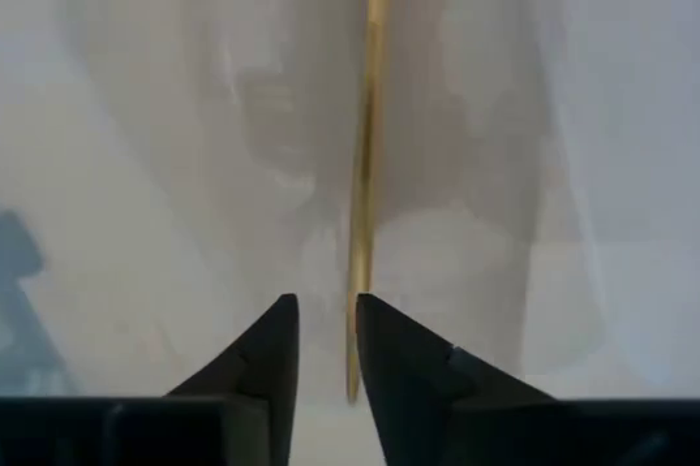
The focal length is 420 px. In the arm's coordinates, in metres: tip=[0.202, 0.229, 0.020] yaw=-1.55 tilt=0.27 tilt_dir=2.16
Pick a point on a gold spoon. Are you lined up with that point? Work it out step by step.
Gold spoon: pixel (364, 195)
Going straight down, the gripper lands at: (347, 251)
Gap right in the image ≈ 0.004 m
Gap up in the image ≈ 0.020 m
Image right, in the arm's axes = (cos(yaw), sin(yaw)) = (cos(-1.55), sin(-1.55)) = (0.021, -1.000)
Image up, in the arm's axes = (-sin(yaw), cos(yaw)) = (1.000, 0.021)
Move = gap right * image right + gap up * image up = 0.004 * (0.021, -1.000) + 0.020 * (1.000, 0.021) = (0.020, -0.004) m
New position = tip + move = (0.202, 0.229) + (0.020, -0.004) = (0.222, 0.225) m
Length of the move = sqrt(0.020^2 + (-0.004)^2) = 0.02040 m
Lined up (within 0.02 m)? 0.02040 >= 0.02, so no
